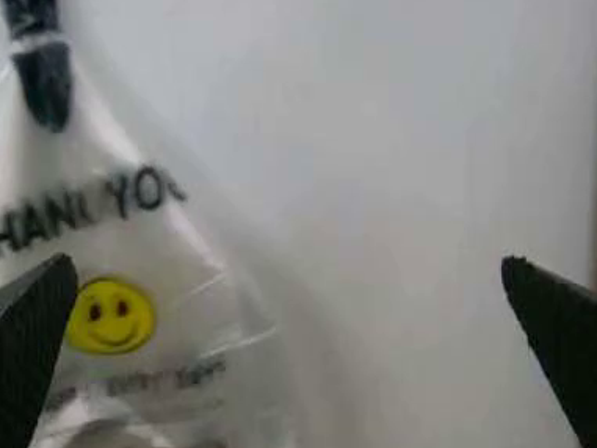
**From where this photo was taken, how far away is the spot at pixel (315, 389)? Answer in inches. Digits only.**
22.2

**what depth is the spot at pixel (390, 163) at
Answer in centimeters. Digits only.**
51.5

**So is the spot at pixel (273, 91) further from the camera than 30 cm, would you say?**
yes

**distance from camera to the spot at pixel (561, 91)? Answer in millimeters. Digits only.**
517

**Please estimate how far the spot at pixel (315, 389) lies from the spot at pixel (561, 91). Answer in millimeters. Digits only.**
326

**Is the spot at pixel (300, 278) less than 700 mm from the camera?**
yes

